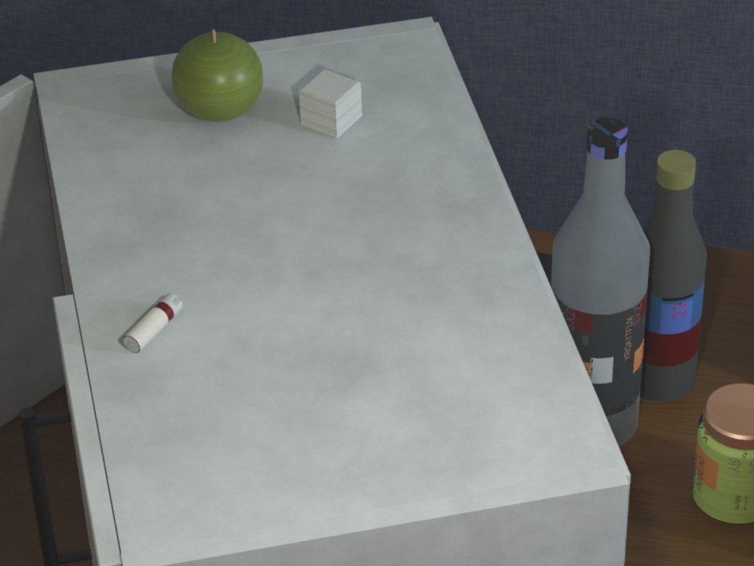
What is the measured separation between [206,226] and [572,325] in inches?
13.30

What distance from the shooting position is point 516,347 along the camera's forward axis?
1535 millimetres

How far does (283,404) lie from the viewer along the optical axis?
1.499 metres

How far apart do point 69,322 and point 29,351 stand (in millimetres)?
366

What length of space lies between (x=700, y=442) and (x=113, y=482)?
549mm

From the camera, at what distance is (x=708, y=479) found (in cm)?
181.5

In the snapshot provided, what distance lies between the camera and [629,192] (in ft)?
8.139

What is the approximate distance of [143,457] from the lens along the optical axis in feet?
4.806

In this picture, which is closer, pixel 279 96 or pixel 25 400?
pixel 279 96

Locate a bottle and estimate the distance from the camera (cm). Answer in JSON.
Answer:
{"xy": [605, 278], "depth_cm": 178.0}

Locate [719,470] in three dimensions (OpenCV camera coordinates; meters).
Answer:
(0.266, 0.145, 1.799)

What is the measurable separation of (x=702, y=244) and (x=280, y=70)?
0.371m

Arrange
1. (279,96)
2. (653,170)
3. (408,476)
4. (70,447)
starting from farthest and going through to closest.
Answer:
(653,170) → (70,447) → (279,96) → (408,476)

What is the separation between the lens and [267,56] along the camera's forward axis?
5.895 ft

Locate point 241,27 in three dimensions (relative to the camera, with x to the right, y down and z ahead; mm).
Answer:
(-142, -267, 2431)

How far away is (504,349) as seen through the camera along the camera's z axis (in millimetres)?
1534

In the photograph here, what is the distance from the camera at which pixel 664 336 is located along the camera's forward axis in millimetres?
1897

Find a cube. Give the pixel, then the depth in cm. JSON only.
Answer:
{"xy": [331, 103], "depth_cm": 169.4}

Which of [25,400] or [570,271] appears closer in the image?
[570,271]
